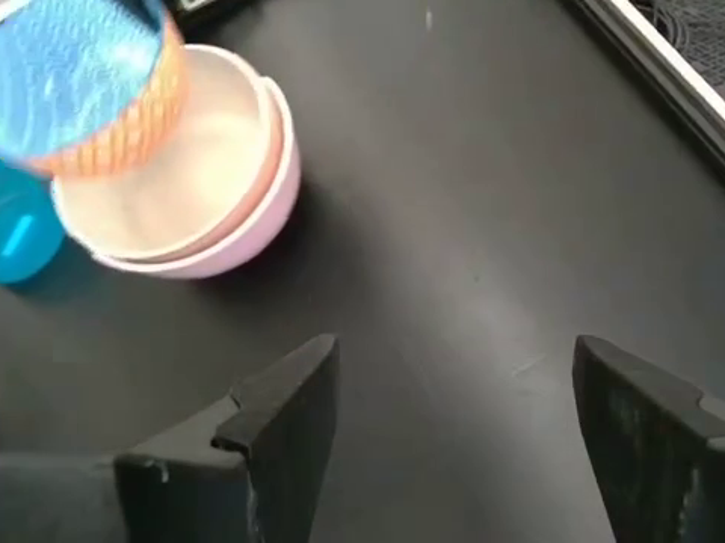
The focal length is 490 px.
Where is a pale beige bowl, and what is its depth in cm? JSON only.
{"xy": [151, 213], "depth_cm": 39.9}
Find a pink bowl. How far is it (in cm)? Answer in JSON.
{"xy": [242, 246], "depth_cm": 36.4}
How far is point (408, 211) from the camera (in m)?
0.435
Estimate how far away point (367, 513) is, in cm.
35.8
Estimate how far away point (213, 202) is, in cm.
40.5
